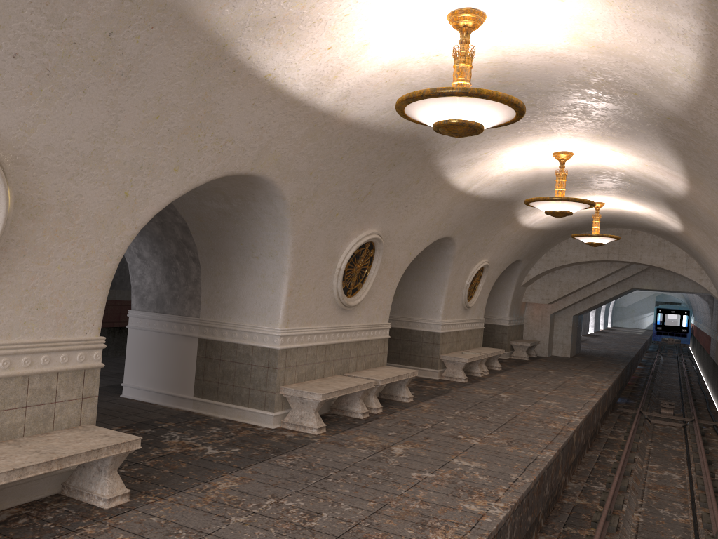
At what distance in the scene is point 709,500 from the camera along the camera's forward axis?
9.17 meters

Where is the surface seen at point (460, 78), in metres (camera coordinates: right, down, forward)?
(0.78, -1.48, 4.81)

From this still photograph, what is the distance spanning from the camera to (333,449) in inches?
271

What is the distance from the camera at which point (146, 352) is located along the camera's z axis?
8.65m

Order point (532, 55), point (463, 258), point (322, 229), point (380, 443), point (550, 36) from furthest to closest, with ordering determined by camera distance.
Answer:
1. point (463, 258)
2. point (322, 229)
3. point (380, 443)
4. point (532, 55)
5. point (550, 36)

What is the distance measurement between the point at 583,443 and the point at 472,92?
750cm

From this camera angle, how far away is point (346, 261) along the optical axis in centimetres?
859

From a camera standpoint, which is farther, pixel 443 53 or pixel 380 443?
pixel 380 443

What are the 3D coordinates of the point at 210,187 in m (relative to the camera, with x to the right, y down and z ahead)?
(-1.67, -0.93, 6.99)

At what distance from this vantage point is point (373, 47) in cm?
529

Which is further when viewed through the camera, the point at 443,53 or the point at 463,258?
the point at 463,258

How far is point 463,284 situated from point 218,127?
9343 millimetres

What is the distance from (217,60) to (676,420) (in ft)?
53.9

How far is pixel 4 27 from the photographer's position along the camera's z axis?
3572 millimetres

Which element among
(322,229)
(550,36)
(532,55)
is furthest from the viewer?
(322,229)

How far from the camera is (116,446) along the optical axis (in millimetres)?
4702

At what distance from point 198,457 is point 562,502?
5424 mm

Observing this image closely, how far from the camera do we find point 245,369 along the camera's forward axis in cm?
788

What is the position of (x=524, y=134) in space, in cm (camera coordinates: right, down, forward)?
(218, -178, 820)

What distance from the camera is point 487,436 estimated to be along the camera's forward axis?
26.7 feet

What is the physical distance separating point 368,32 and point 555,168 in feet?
19.9

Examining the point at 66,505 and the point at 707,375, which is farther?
the point at 707,375

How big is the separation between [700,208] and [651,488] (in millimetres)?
4658
